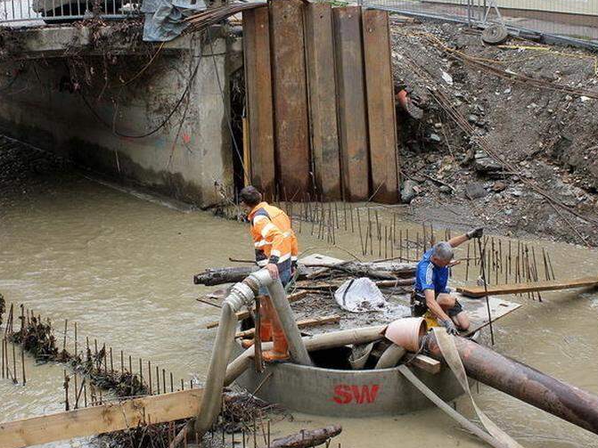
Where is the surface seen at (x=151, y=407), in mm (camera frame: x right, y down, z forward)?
(-1315, 1641, 9939)

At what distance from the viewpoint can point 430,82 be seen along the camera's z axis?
18.7 meters

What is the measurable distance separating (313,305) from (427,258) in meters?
1.68

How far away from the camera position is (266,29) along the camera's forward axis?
1742 centimetres

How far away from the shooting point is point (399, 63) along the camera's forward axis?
746 inches

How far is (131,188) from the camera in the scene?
19.6 m

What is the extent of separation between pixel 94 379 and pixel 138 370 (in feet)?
2.41

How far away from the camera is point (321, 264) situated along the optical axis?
13.1 metres

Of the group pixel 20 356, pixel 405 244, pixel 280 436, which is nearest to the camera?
pixel 280 436

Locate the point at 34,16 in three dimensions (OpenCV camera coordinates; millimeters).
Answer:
(-4267, -3347, 17760)

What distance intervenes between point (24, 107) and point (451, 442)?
15400 mm

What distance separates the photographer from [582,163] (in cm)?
1675

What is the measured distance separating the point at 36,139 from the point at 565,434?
15390mm

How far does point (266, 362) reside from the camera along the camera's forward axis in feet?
35.2

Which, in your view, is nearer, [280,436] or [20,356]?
[280,436]

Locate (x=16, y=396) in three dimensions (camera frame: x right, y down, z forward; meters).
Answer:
(-2.92, 1.79, 11.47)

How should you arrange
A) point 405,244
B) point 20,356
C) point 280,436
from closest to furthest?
point 280,436, point 20,356, point 405,244

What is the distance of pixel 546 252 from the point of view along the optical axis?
15341 mm

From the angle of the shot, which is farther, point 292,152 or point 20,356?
point 292,152

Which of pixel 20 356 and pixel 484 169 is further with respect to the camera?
pixel 484 169

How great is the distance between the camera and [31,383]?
1174 centimetres

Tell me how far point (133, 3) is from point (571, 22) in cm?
783

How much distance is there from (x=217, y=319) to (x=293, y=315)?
3.11 meters
